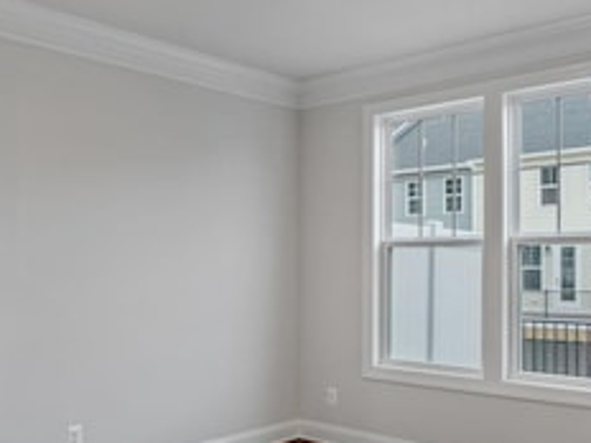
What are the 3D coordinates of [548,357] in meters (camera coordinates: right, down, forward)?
(1.55, 0.84, 4.23)

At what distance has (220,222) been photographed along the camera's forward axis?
196 inches

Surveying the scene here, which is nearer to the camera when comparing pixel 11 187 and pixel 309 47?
pixel 11 187

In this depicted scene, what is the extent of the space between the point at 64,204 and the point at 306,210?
6.34ft

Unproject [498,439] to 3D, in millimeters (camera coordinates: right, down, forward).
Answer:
(1259, 1352, 4277)

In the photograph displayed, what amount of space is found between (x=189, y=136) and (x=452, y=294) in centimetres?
202

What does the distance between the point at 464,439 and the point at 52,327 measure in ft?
8.46

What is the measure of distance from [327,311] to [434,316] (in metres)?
0.85

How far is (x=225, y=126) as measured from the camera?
16.6ft

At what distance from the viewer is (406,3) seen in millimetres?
3904

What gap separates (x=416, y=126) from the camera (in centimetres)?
508

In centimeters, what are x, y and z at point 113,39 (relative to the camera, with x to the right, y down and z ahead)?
(-103, -103, 439)

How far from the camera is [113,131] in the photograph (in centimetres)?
443

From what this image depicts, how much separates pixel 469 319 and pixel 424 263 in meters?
0.53

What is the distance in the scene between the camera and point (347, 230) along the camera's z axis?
17.2 feet

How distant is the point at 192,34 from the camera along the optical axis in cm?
444

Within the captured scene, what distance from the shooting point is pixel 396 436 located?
482cm

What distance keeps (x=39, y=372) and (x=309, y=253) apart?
221 centimetres

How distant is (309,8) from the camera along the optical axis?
4.00 m
